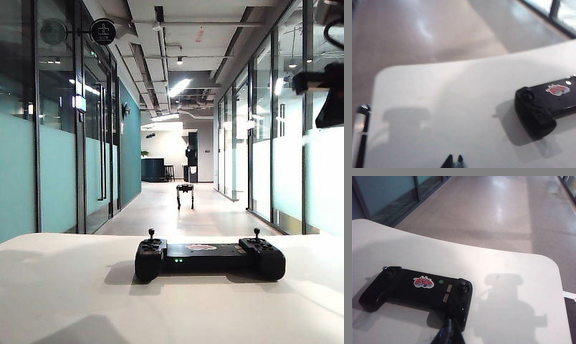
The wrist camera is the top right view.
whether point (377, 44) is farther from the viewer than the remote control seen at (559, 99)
yep
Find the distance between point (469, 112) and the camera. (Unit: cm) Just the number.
41.9
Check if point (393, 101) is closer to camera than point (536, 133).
nope
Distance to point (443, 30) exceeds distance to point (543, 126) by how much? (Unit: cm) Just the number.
190.8
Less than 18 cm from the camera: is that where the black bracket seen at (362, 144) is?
nope
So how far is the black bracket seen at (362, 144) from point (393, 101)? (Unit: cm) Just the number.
10.8
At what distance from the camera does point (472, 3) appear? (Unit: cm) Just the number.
280.9
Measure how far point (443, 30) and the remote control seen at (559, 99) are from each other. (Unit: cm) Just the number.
201.1
